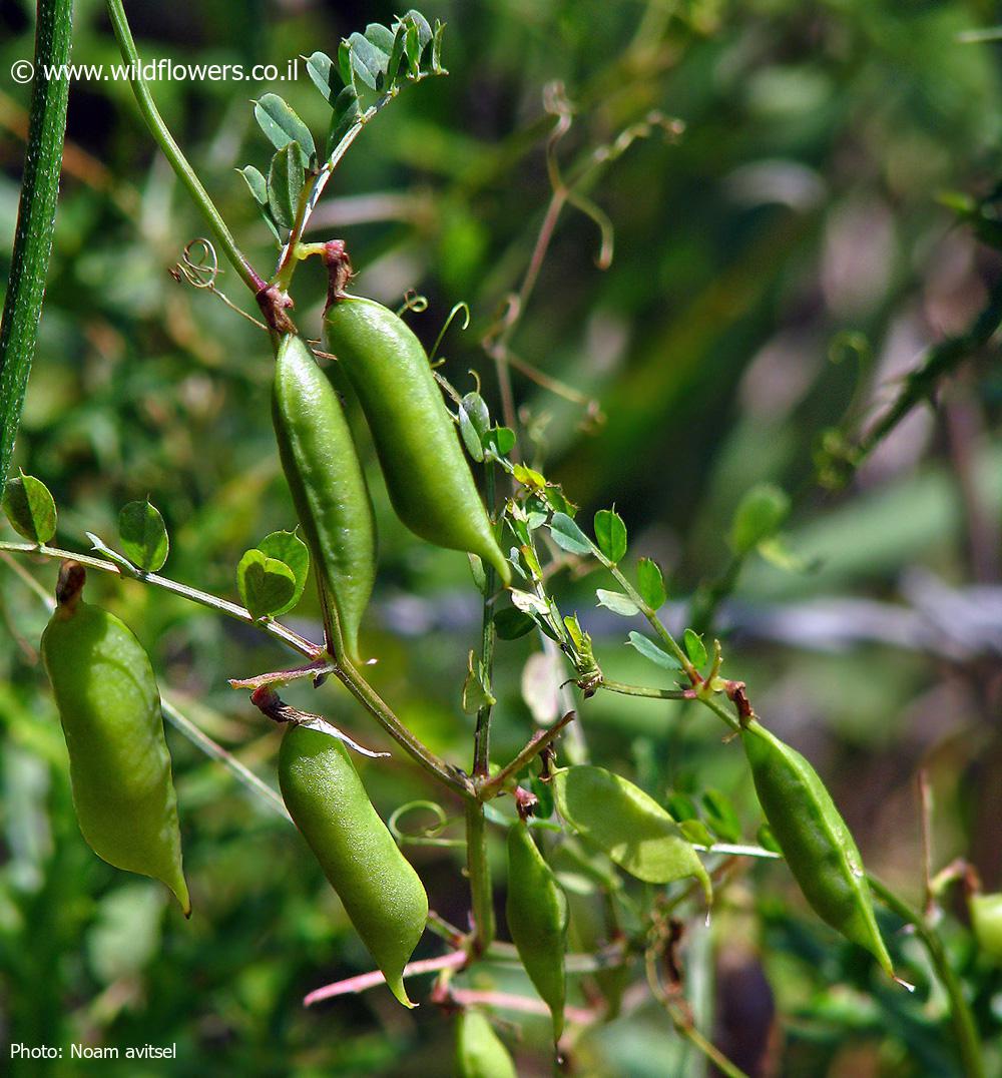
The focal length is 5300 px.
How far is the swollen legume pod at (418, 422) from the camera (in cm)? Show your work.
Endpoints: (340, 297), (507, 583)
True size: about 3.1 cm
Size in the image = sqrt((507 - 340)^2 + (583 - 297)^2) = 331 px
Depth = focal length * true size / size in the image = 5300 * 3.1 / 331 = 49.6 cm
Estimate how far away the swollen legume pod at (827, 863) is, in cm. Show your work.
Endpoints: (759, 723), (885, 973)
True size: about 2.6 cm
Size in the image = sqrt((885 - 759)^2 + (973 - 723)^2) = 280 px
Depth = focal length * true size / size in the image = 5300 * 2.6 / 280 = 49.2 cm
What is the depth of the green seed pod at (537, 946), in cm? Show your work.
Endpoints: (517, 820), (557, 1045)
True size: about 2.2 cm
Size in the image = sqrt((557 - 517)^2 + (1045 - 820)^2) = 229 px
Depth = focal length * true size / size in the image = 5300 * 2.2 / 229 = 50.9 cm
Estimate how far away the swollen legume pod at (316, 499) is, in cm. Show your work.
Endpoints: (281, 338), (363, 616)
True size: about 2.7 cm
Size in the image = sqrt((363 - 281)^2 + (616 - 338)^2) = 290 px
Depth = focal length * true size / size in the image = 5300 * 2.7 / 290 = 49.3 cm
